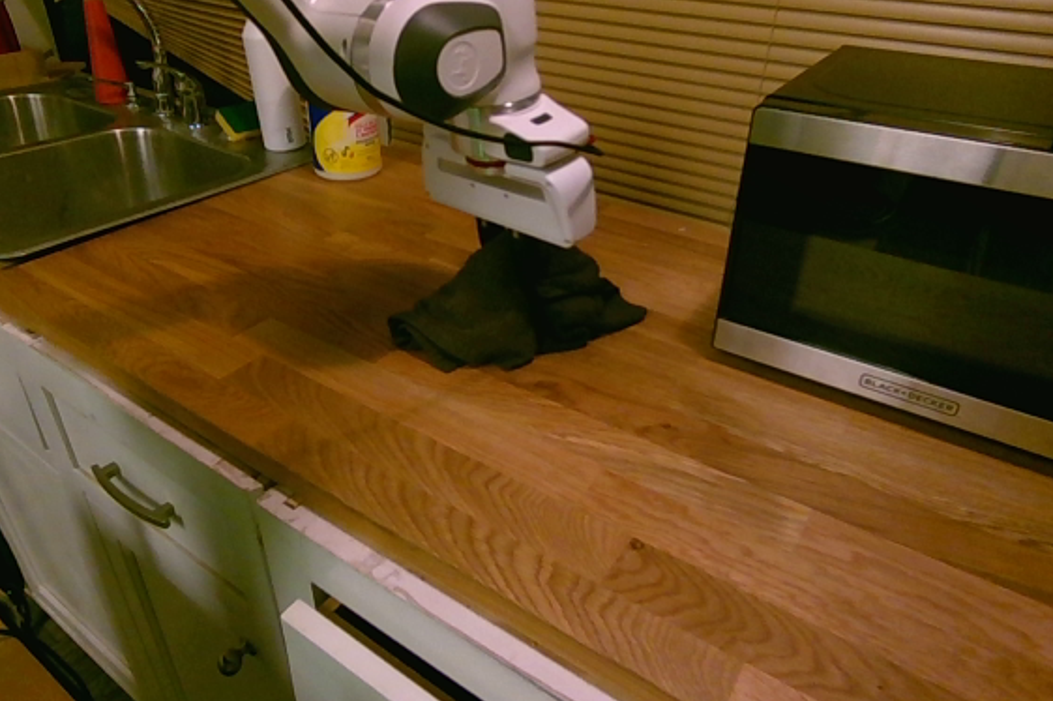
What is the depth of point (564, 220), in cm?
63.2
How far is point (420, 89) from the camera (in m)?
0.531
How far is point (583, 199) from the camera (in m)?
0.637
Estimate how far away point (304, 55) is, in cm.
57.8
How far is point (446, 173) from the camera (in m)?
0.728
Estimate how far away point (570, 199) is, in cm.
62.6
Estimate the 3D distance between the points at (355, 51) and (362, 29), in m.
0.017
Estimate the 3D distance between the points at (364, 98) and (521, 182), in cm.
16.2
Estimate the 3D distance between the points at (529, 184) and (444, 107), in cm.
12.9
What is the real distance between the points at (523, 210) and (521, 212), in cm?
0.4
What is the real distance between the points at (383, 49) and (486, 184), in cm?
19.3
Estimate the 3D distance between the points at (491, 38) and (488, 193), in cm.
16.9
